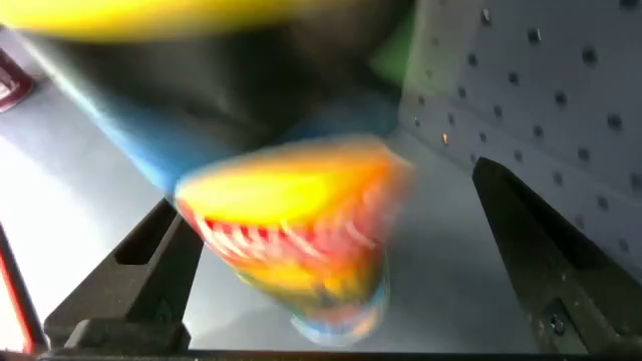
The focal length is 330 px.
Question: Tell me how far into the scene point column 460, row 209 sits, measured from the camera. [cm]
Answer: Around 23.5 centimetres

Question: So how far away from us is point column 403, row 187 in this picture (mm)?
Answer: Around 250 millimetres

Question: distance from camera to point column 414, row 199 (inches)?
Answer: Around 9.6 inches

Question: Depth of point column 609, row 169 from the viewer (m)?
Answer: Around 0.182 metres

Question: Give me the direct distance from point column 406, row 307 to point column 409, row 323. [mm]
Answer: Around 9 millimetres

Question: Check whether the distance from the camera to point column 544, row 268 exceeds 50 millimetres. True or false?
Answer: True

